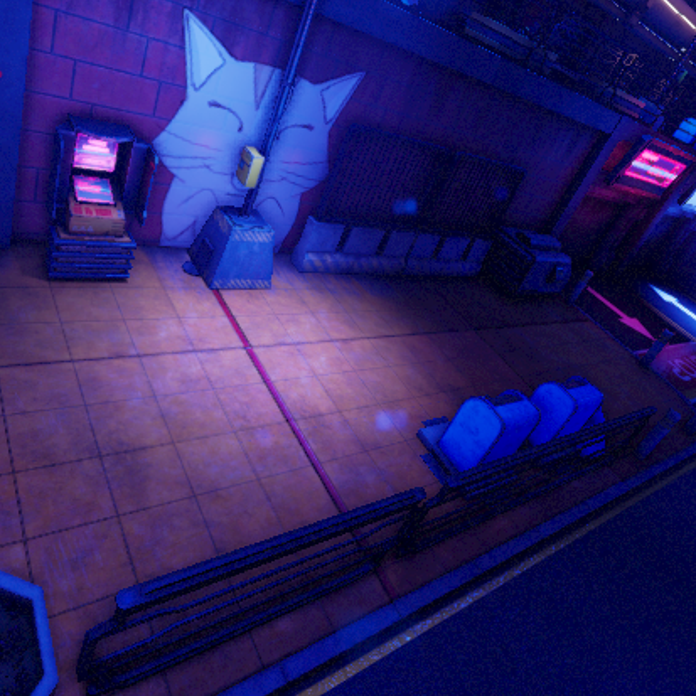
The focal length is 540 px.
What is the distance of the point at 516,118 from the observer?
10.9 metres

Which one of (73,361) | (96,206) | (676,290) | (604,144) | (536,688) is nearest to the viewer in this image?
(536,688)

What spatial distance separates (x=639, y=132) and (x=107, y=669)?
15.0 meters

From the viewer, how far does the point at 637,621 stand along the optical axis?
22.0ft

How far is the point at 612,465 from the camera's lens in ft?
28.8

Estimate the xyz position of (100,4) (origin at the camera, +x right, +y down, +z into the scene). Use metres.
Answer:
(-2.89, -4.08, 6.31)

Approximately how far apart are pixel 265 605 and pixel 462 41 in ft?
28.5

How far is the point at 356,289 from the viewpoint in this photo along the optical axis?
10270 millimetres

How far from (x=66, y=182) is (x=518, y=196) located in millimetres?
9773

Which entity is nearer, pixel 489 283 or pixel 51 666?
pixel 51 666

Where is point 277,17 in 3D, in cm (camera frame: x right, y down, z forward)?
(-97, -466, 728)

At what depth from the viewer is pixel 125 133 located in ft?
22.9

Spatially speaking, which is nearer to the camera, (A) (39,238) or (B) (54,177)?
(B) (54,177)

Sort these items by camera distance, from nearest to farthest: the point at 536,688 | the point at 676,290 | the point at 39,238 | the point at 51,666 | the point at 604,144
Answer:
the point at 51,666, the point at 536,688, the point at 39,238, the point at 604,144, the point at 676,290

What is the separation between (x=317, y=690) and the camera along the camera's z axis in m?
4.94

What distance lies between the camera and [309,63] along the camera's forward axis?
26.1ft

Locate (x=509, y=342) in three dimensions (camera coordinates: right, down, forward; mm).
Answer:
(3373, -145, 10881)

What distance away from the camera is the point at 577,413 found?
7.74 meters

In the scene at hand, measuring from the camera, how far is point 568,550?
7226 millimetres

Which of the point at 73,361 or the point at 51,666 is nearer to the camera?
the point at 51,666

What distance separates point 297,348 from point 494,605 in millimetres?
4242

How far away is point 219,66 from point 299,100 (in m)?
1.35

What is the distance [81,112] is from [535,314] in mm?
9899
